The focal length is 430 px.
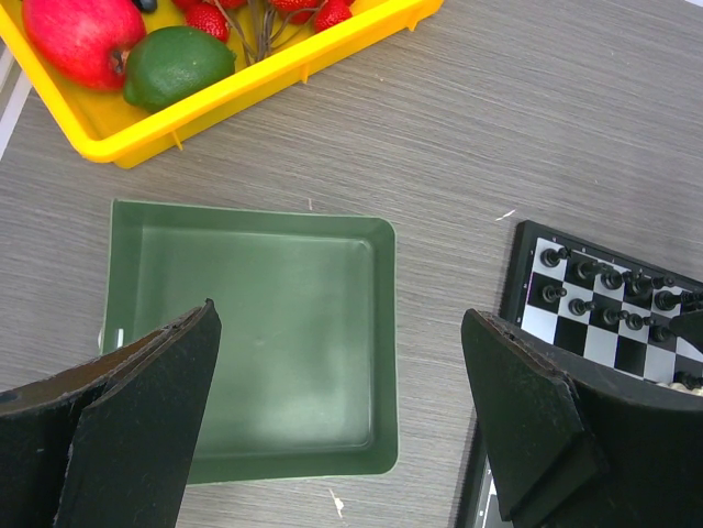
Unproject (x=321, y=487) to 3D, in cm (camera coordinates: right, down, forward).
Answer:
(-2.4, 17.3, 33.5)

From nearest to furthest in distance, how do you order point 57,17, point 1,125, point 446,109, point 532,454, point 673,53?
point 532,454
point 57,17
point 1,125
point 446,109
point 673,53

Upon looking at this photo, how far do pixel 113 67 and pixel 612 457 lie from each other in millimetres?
375

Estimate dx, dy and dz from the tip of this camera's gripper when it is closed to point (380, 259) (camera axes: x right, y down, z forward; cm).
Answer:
(2.6, -2.4, 20.3)

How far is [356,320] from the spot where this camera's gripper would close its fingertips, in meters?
0.21

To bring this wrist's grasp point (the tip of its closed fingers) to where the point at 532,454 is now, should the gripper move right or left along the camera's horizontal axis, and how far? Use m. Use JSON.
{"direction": "right", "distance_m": 0.044}

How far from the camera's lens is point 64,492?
0.07 meters

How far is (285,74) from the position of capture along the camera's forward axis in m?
0.36

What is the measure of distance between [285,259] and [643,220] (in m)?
0.36

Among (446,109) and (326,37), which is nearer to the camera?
(326,37)

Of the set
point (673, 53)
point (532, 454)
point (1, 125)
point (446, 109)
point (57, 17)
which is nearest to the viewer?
point (532, 454)

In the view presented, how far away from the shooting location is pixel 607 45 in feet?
1.54

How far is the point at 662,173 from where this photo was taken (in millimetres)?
453

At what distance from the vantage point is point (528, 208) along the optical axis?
414 mm

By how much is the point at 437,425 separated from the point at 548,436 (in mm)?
291

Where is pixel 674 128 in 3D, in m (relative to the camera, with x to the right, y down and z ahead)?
(0.353, -0.151, 0.466)

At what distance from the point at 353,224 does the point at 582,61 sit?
13.08 inches

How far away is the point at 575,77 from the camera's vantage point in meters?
0.45

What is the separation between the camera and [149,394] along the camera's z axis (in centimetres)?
9.5

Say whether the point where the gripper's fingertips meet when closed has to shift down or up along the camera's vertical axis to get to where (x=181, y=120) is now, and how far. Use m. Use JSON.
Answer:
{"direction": "up", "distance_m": 0.123}

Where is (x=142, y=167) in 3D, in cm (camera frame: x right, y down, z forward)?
(-17.3, -8.1, 35.2)

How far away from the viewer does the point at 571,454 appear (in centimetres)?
8.0

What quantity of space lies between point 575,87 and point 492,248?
0.679 feet

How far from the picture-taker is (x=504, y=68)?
0.44 m

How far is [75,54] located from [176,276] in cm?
17.0

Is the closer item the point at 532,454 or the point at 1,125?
the point at 532,454

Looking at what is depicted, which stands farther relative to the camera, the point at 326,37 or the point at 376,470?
the point at 326,37
